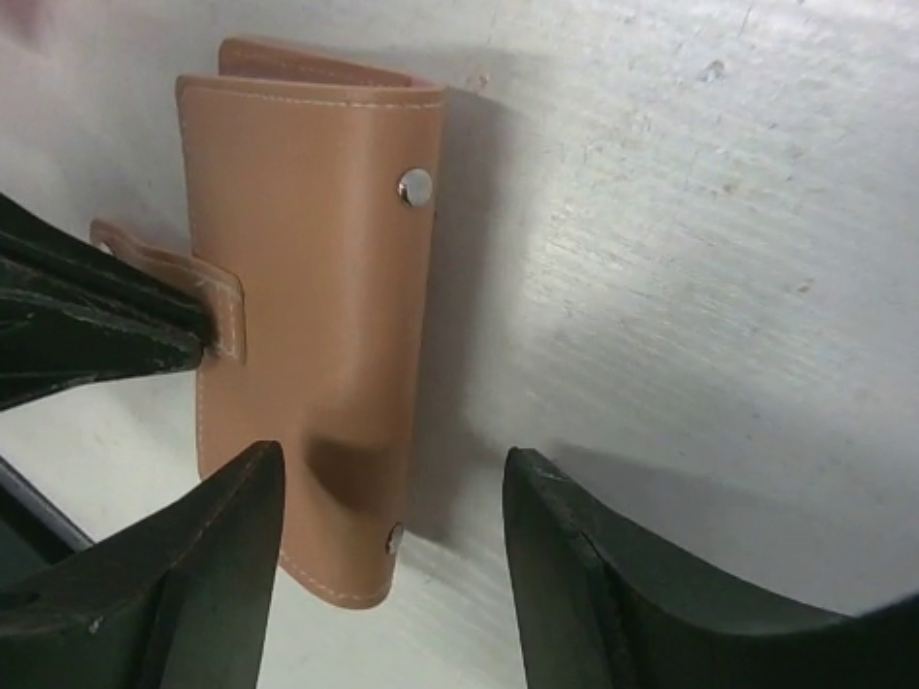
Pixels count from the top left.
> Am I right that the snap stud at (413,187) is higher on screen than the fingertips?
Yes.
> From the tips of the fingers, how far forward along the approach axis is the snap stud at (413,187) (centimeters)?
Roughly 2.5 centimeters ahead of the tips.
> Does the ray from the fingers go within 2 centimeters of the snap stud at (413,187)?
no
